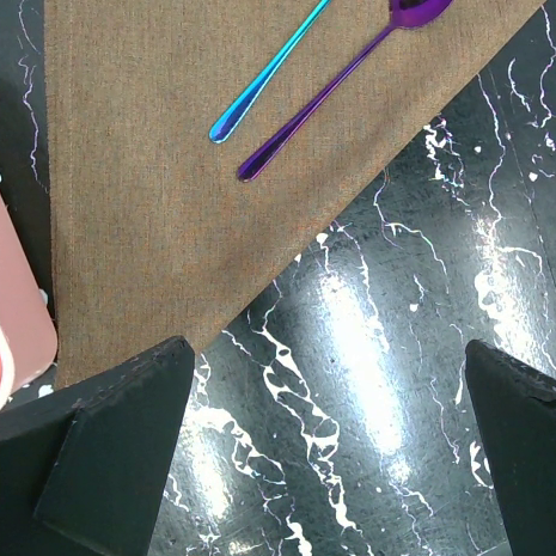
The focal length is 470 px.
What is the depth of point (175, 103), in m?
0.30
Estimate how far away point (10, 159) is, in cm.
28.4
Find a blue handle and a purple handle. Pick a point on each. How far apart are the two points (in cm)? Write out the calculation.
Blue handle: pixel (236, 111), depth ≈ 30.6 cm
Purple handle: pixel (260, 159), depth ≈ 30.9 cm
Gap across the image ≈ 3.5 cm
Depth gap = 30.9 - 30.6 = 0.3 cm
Total distance = √(gap across the image² + depth gap²) = √(3.5² + 0.3²) = 3.5 cm
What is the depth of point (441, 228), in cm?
33.9
